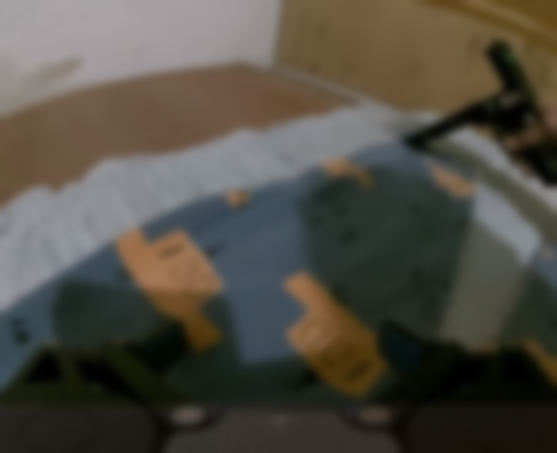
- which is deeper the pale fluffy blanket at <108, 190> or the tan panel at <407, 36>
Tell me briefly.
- The tan panel, by depth.
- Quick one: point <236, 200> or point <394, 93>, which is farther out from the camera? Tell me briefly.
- It's point <394, 93>.
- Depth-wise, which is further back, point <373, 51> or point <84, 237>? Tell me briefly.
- point <373, 51>
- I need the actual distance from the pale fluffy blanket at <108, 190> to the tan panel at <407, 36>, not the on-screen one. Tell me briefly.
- Approximately 871 mm.
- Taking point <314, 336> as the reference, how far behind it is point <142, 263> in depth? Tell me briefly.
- Looks like 25 mm.
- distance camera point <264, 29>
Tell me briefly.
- The depth is 1073 mm.
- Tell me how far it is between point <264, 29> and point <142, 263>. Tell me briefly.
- My estimate is 1190 mm.
